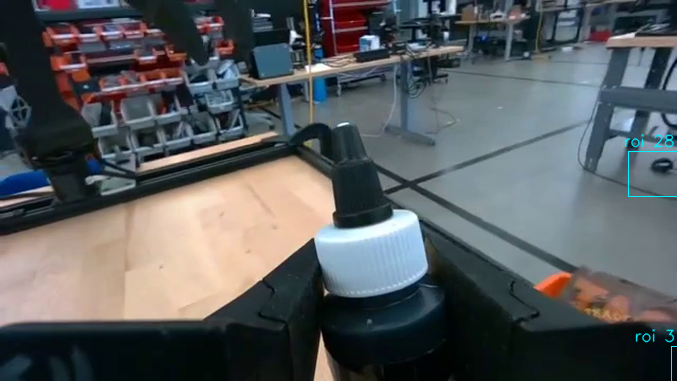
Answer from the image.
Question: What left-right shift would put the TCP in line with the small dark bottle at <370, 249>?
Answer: 3 mm to the left.

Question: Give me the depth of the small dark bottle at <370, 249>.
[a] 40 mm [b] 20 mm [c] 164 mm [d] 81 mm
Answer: [d]

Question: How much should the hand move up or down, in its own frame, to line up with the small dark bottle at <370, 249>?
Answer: 14 mm up.

